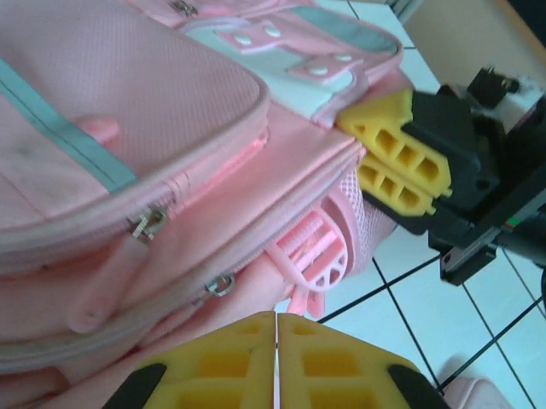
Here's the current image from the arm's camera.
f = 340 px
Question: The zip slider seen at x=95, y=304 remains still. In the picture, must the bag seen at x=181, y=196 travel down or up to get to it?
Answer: down

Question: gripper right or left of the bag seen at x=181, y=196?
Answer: right

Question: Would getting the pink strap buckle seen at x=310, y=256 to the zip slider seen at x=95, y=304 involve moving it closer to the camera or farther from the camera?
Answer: closer

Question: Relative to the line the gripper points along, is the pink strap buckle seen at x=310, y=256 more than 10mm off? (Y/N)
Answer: Y

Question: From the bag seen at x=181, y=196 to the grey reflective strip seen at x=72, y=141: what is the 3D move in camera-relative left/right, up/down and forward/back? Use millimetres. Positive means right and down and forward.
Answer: -34, -18, -7

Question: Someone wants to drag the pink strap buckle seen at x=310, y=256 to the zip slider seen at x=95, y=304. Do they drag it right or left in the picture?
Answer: left

